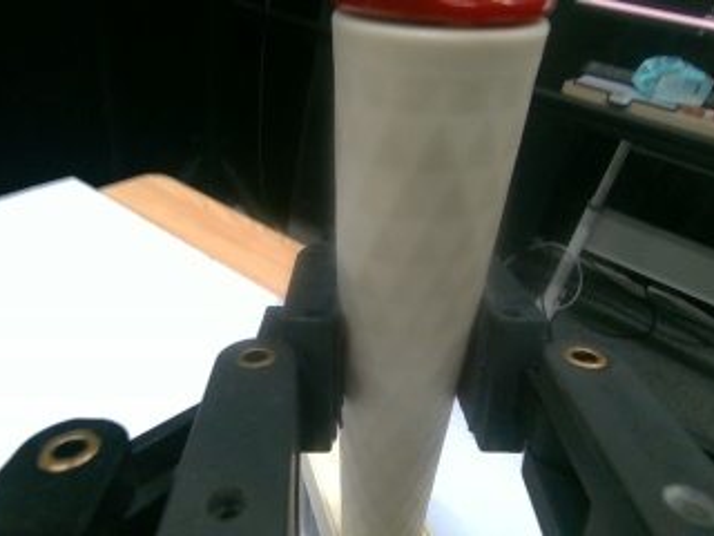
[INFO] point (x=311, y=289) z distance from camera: 86 millimeters.
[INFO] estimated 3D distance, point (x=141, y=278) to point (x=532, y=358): 358 millimeters.
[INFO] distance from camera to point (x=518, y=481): 281 millimeters.
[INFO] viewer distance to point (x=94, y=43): 1140 millimeters.
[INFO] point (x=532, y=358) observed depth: 76 millimeters.
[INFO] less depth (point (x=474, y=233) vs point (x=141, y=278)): Point (x=474, y=233).
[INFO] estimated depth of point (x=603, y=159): 1383 millimeters.
